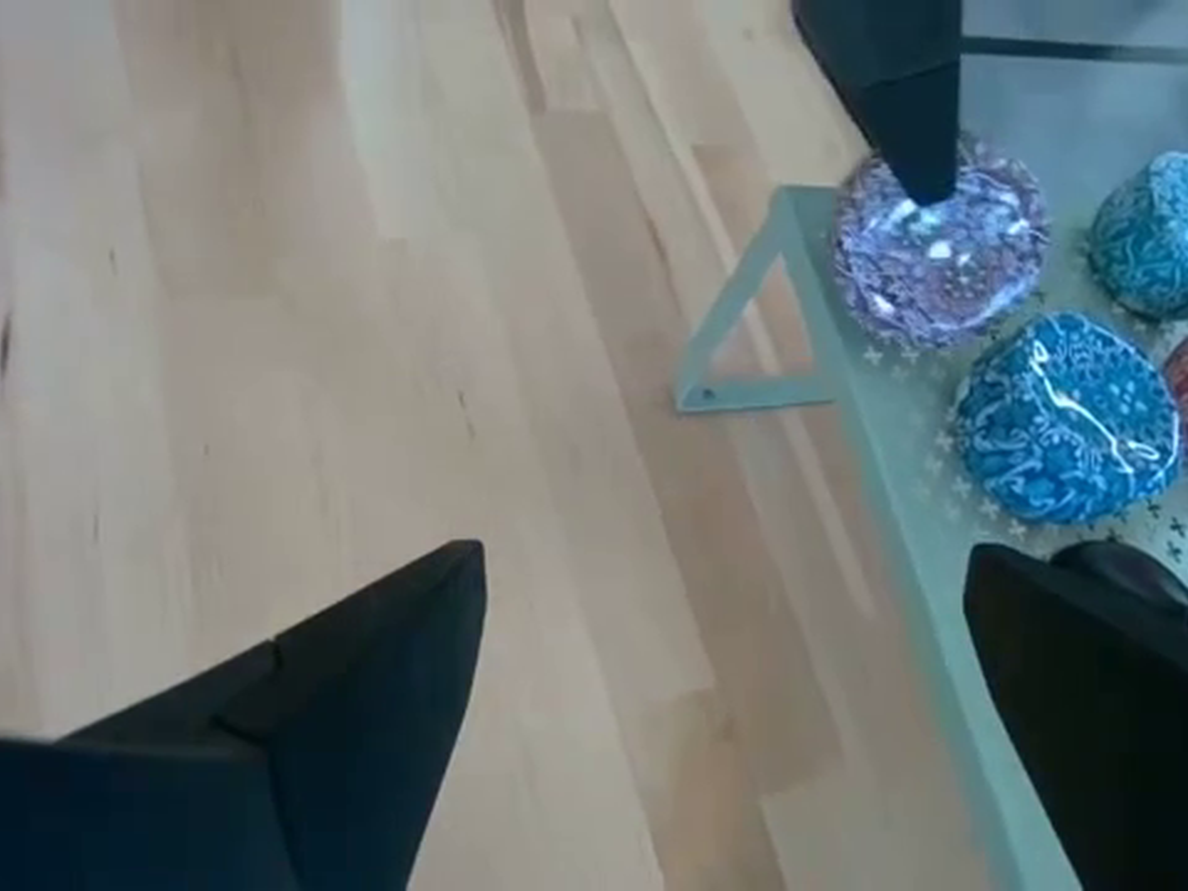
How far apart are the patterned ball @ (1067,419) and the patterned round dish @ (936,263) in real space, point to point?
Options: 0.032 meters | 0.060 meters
0.060 meters
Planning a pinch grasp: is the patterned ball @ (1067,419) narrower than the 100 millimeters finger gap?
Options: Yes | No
Yes
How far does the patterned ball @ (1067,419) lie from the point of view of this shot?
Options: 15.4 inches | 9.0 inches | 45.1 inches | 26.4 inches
9.0 inches
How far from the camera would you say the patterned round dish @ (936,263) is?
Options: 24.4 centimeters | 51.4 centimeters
24.4 centimeters
